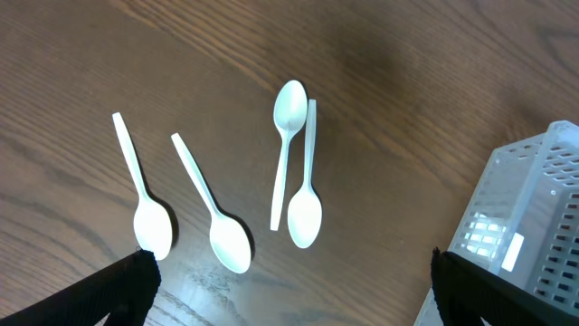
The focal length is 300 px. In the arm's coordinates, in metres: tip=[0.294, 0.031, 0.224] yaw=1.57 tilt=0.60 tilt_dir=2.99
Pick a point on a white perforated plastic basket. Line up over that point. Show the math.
White perforated plastic basket: pixel (541, 203)
Spot straight below the gripper: (268, 221)
Gap right in the image ~ 0.330 m
Gap up in the image ~ 0.023 m
Image right, in the arm's axes = (cos(yaw), sin(yaw)) = (cos(1.57), sin(1.57)) = (0.001, 1.000)
Image up, in the arm's axes = (-sin(yaw), cos(yaw)) = (-1.000, 0.001)
Move = gap right * image right + gap up * image up = 0.330 * (0.001, 1.000) + 0.023 * (-1.000, 0.001) = (-0.023, 0.330) m
Goal = tip + move = (0.294, 0.031) + (-0.023, 0.330) = (0.271, 0.361) m
Length of the move = sqrt((-0.023)**2 + 0.330**2) = 0.331 m
Lined up before moving (within 0.02 m)? 0.331 >= 0.02, so no
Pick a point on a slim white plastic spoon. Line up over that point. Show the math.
Slim white plastic spoon: pixel (290, 109)
Spot straight below the gripper: (268, 221)
Gap right in the image ~ 0.022 m
Gap up in the image ~ 0.126 m
Image right, in the arm's axes = (cos(yaw), sin(yaw)) = (cos(1.57), sin(1.57)) = (0.001, 1.000)
Image up, in the arm's axes = (-sin(yaw), cos(yaw)) = (-1.000, 0.001)
Move = gap right * image right + gap up * image up = 0.022 * (0.001, 1.000) + 0.126 * (-1.000, 0.001) = (-0.126, 0.022) m
Goal = tip + move = (0.294, 0.031) + (-0.126, 0.022) = (0.168, 0.053) m
Length of the move = sqrt((-0.126)**2 + 0.022**2) = 0.128 m
Lined up before moving (within 0.02 m)? 0.128 >= 0.02, so no
